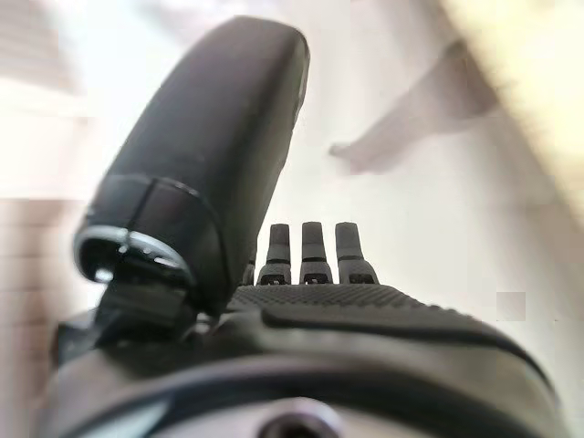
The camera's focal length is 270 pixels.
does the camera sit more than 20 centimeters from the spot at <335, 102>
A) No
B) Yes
B
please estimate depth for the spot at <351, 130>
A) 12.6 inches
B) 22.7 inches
A
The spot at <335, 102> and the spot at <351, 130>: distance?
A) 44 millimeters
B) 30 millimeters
A
